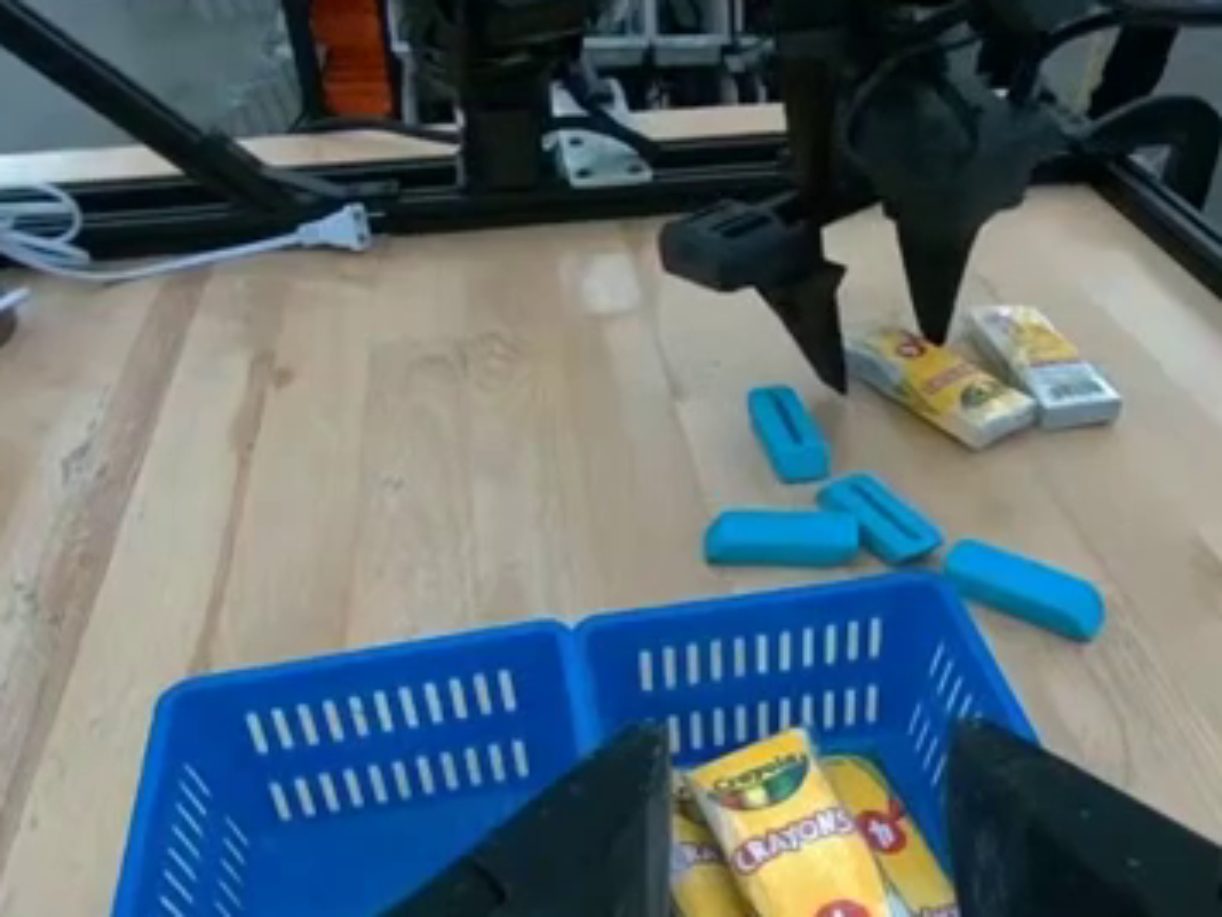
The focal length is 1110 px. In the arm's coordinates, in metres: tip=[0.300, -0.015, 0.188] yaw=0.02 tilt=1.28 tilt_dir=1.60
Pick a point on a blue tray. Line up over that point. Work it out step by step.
Blue tray: pixel (403, 722)
Where the gripper would land: below the image
Error right in the image ≈ -0.101 m
Error up in the image ≈ 0.156 m
Image right, in the arm's axes = (cos(yaw), sin(yaw)) = (cos(0.02), sin(0.02)) = (1.000, 0.020)
Image up, in the arm's axes = (-sin(yaw), cos(yaw)) = (-0.020, 1.000)
Move = error right × image right + error up × image up = -0.101 × (1.000, 0.020) + 0.156 × (-0.020, 1.000) = (-0.104, 0.154) m
Target = tip + move = (0.300, -0.015) + (-0.104, 0.154) = (0.196, 0.139) m
Length of the move = √((-0.104)² + 0.154²) = 0.186 m
Lined up to begin with (within 0.02 m)? 0.186 ≥ 0.02, so no
